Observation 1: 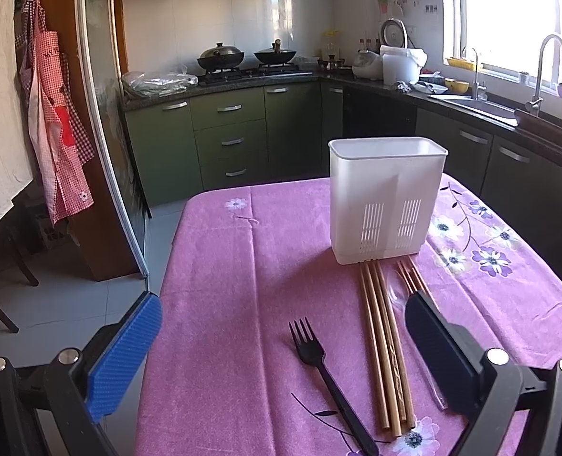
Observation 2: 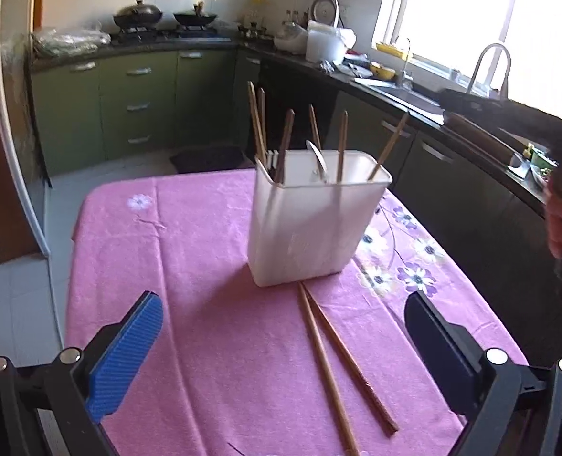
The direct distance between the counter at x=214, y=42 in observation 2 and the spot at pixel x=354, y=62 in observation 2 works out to 85.2 cm.
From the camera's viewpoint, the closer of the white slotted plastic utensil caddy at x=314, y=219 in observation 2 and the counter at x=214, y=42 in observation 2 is the white slotted plastic utensil caddy.
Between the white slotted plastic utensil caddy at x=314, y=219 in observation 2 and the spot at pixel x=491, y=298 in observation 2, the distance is 92.7 cm.
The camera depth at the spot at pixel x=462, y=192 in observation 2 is 83.7 cm.
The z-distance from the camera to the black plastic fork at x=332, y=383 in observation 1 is 25.5 cm.
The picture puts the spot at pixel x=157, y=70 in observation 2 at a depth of 141.7 cm.
